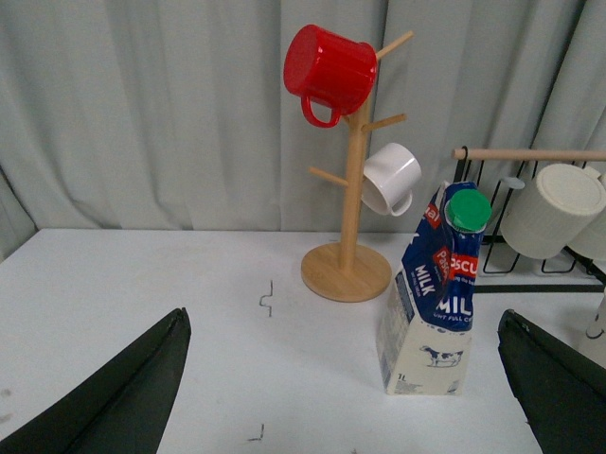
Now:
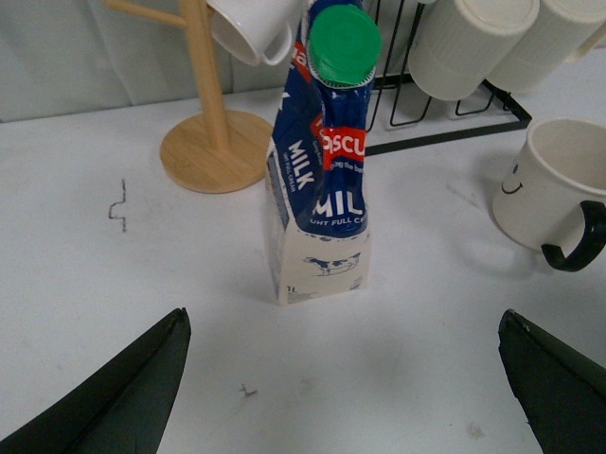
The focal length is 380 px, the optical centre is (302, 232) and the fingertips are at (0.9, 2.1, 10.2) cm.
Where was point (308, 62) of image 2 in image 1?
[443, 216]
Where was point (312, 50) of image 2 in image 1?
[450, 210]
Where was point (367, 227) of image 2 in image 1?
[472, 329]
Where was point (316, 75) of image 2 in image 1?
[450, 223]
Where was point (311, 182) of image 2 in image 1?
[432, 291]
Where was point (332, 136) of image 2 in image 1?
[456, 259]
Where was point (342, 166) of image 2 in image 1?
[459, 280]
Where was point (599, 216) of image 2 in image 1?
out of view
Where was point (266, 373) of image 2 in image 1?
[374, 444]
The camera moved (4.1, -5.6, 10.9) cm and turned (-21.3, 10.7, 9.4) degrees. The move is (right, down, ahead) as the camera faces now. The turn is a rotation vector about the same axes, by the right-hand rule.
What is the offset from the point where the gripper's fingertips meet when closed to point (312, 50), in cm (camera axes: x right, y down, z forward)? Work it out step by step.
In image 1: (450, 210)
Lens distortion: small
With the camera's turn undone = (450, 210) rotated by (21.3, -10.7, -9.4) degrees = (366, 43)
Disparity in x = 366 - 312 = 54 px
Pixels from centre = 366 - 302 = 64 px
Depth = (focal length * move right - pixels from centre * move ahead) / disparity = (380 * 4.1 - 64 * 10.9) / 54 = (1558 - 697.6) / 54 = 860.4 / 54 = 15.9 cm
Right of the camera = (x - centre x) * depth / focal length = (312 - 302) * 15.9 / 380 = 0.4 cm
Down from the camera = (y - centre y) * depth / focal length = (50 - 232) * 15.9 / 380 = -7.6 cm
Offset = (right, down, depth) - fingertips = (0.4, -7.6, 15.9) - (0.9, 2.1, 10.2) = (-0.5, -9.7, 5.7) cm
Between the fingers? no
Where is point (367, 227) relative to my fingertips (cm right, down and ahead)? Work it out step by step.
In image 1: (472, 329)
Lens distortion: small
With the camera's turn undone = (472, 329) rotated by (21.3, -10.7, -9.4) degrees = (392, 163)
Disparity in y = 163 - 227 = -64 px
Pixels from centre = 163 - 232 = -69 px
Depth = (focal length * move down - pixels from centre * move ahead) / disparity = (380 * (-5.6) - (-69) * 10.9) / (-64) = (-2128 - (-752.1)) / (-64) = -1375.9 / (-64) = 21.5 cm
Right of the camera = (x - centre x) * depth / focal length = (367 - 302) * 21.5 / 380 = 3.7 cm
Down from the camera = (y - centre y) * depth / focal length = (227 - 232) * 21.5 / 380 = -0.3 cm
Offset = (right, down, depth) - fingertips = (3.7, -0.3, 21.5) - (0.9, 2.1, 10.2) = (2.8, -2.4, 11.3) cm
Between the fingers? no
